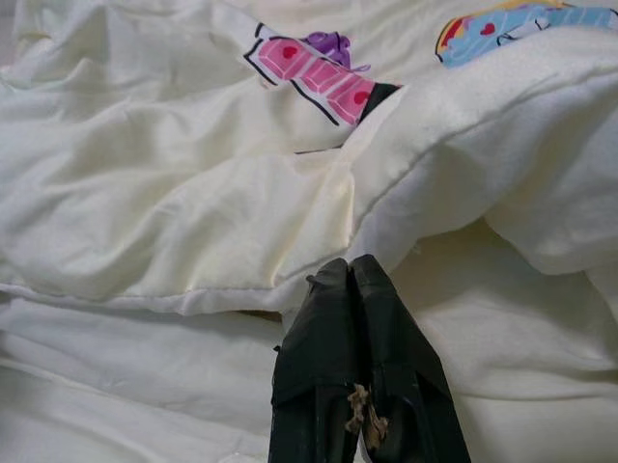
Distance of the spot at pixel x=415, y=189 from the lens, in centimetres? Somewhere near 9.5 centimetres.
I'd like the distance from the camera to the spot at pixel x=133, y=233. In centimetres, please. About 16.4 centimetres from the camera.
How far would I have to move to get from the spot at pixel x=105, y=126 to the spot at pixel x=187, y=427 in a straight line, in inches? Approximately 6.5 inches.
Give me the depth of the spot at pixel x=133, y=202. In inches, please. Somewhere near 6.8 inches.
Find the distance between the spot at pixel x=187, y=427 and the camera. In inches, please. It's 8.5 inches away.
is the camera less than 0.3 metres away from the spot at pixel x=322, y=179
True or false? true
